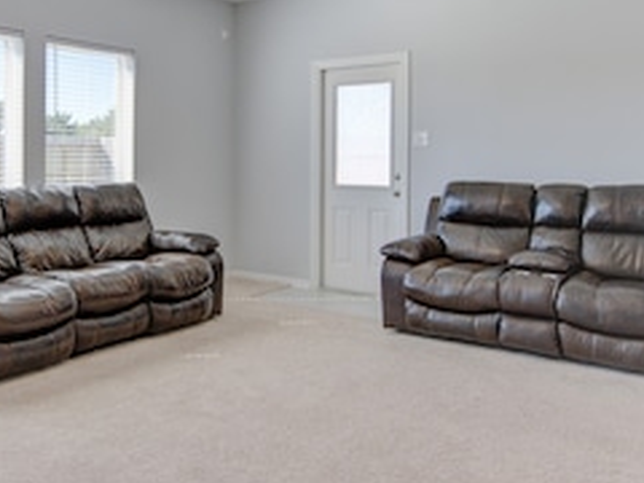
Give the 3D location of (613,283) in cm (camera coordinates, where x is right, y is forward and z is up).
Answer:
(166, 449, -21)

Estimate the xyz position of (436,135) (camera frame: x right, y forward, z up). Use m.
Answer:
(0.90, 5.94, 0.90)

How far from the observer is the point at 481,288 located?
464 centimetres

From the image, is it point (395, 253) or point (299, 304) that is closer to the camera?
point (395, 253)

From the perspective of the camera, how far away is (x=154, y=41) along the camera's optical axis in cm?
597

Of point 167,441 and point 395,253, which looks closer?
point 167,441

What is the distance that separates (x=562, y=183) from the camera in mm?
5350

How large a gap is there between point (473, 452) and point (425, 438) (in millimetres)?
212

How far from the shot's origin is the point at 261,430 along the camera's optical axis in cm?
322

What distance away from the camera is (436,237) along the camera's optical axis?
207 inches

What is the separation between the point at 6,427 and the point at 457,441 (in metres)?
1.97

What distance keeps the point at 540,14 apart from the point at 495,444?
3.49 meters

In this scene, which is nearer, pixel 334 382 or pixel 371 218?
pixel 334 382

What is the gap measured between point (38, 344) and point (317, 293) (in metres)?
3.05

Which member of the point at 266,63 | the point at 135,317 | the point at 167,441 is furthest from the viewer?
the point at 266,63

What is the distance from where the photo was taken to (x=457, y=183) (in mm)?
5381

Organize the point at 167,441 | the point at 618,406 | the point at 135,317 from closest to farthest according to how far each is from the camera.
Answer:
the point at 167,441 < the point at 618,406 < the point at 135,317

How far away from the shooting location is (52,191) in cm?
476

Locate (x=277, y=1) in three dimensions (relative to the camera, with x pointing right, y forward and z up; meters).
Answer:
(-0.46, 6.63, 2.35)

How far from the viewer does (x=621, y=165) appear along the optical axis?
207 inches

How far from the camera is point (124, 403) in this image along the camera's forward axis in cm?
345

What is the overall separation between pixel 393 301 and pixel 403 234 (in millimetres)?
1199

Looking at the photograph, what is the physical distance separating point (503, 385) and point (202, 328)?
79.8 inches
